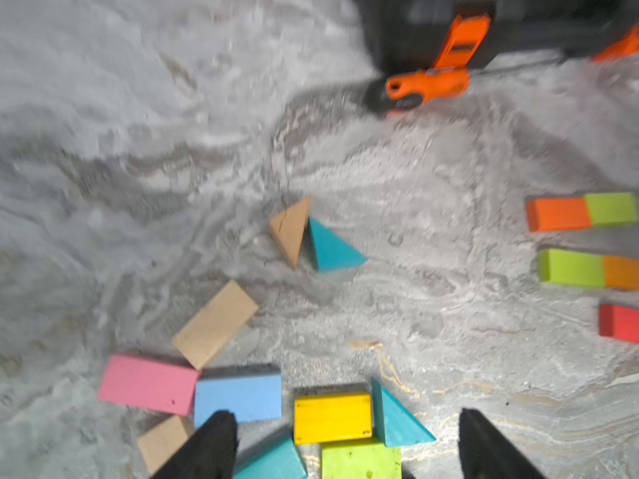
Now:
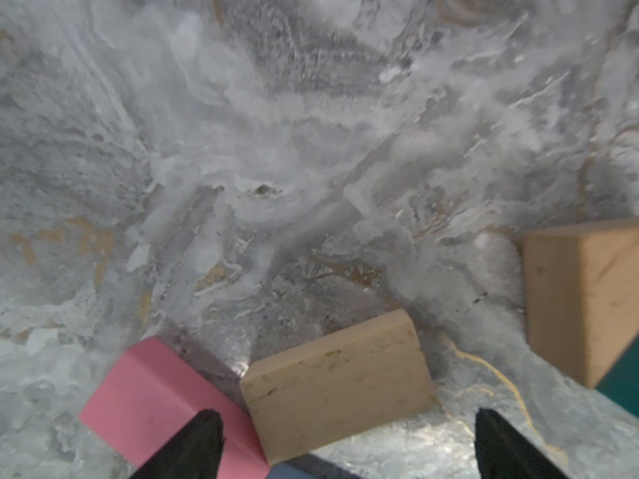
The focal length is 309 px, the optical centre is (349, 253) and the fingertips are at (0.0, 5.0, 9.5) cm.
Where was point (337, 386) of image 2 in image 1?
[213, 320]
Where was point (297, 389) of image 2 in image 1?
[197, 329]
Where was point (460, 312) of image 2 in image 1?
[260, 271]
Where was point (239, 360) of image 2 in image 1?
[170, 342]
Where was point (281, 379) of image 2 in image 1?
[190, 329]
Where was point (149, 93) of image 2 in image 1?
[85, 248]
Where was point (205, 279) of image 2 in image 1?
[140, 313]
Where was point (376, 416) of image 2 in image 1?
[234, 323]
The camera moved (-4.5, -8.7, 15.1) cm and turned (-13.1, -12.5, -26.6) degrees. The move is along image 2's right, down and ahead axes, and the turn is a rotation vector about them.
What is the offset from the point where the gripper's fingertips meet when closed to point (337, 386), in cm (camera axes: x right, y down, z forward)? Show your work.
Same point in image 1: (213, 320)
Lens distortion: small
Corrected for the turn = (213, 320) rotated by (13.1, 12.5, 26.6) degrees = (287, 200)
Shift in y = 200 - 386 = -186 px
Pixels from centre = 200 - 253 = -53 px
Depth = (focal length · move down - pixels from centre · move ahead) / shift = (309 · (-8.7) - (-53) · 15.1) / (-186) = (-2688.3 - (-800.3)) / (-186) = -1888 / (-186) = 10.2 cm
Right of the camera ≈ -0.4 cm
Down from the camera ≈ 4.1 cm
Offset = (right, down, depth) - fingertips = (-0.4, 4.1, 10.2) - (0.0, 5.0, 9.5) = (-0.4, -0.9, 0.7) cm
Is that point where the fingertips would close? maybe
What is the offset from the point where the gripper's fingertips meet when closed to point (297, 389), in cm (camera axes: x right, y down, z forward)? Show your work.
Same point in image 1: (197, 329)
Lens distortion: small
Corrected for the turn = (197, 329) rotated by (13.1, 12.5, 26.6) degrees = (272, 202)
Shift in y = 202 - 389 = -187 px
Pixels from centre = 202 - 253 = -51 px
Depth = (focal length · move down - pixels from centre · move ahead) / shift = (309 · (-8.7) - (-51) · 15.1) / (-187) = (-2688.3 - (-770.1)) / (-187) = -1918.2 / (-187) = 10.3 cm
Right of the camera ≈ -1.7 cm
Down from the camera ≈ 4.2 cm
Offset = (right, down, depth) - fingertips = (-1.7, 4.2, 10.3) - (0.0, 5.0, 9.5) = (-1.7, -0.8, 0.8) cm
Is that point where the fingertips would close? maybe
